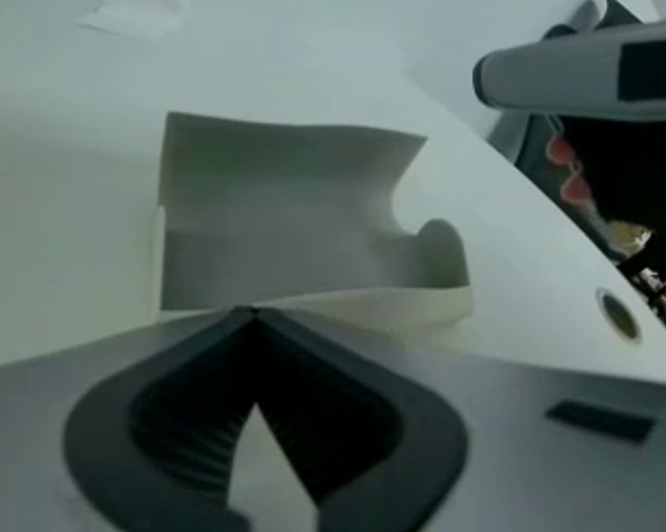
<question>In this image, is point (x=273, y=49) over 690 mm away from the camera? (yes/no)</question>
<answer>No.</answer>
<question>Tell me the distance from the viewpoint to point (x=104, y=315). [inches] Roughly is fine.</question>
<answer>5 in.</answer>
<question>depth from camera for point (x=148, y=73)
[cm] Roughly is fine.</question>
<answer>24 cm.</answer>
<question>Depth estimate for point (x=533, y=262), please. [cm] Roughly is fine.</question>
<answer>29 cm.</answer>
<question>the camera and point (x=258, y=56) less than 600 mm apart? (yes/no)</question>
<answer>Yes.</answer>
